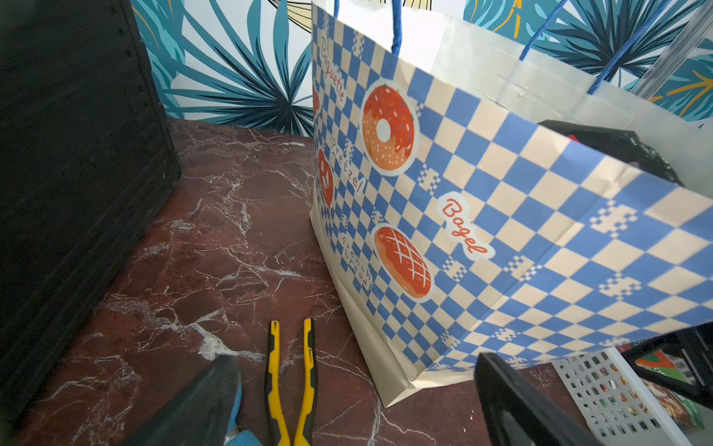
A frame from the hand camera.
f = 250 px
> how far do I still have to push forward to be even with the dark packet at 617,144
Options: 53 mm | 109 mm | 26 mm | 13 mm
109 mm
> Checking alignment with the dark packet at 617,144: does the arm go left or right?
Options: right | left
right
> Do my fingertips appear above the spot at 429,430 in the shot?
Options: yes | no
yes
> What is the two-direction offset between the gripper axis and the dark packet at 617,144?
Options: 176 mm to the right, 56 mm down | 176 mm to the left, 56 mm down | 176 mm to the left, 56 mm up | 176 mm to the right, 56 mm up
176 mm to the right, 56 mm up
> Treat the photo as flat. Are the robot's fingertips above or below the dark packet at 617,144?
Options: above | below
below
